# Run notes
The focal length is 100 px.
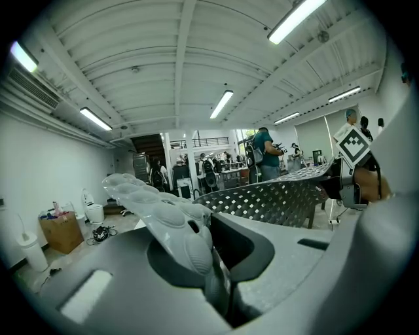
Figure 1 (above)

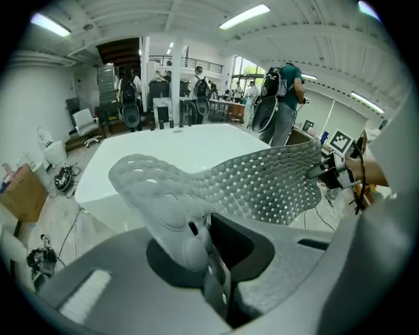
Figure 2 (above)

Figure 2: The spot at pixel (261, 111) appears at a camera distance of 1.02 m.
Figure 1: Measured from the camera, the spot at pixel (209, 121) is 3.81 m away.
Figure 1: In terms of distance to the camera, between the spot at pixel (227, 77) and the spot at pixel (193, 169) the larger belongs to the spot at pixel (193, 169).
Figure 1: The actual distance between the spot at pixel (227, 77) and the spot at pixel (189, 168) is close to 2.99 m.
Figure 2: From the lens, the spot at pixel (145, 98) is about 2.29 m away.
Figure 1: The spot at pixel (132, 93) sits 1.46 m from the camera.
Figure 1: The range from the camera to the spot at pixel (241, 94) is 2.22 m.
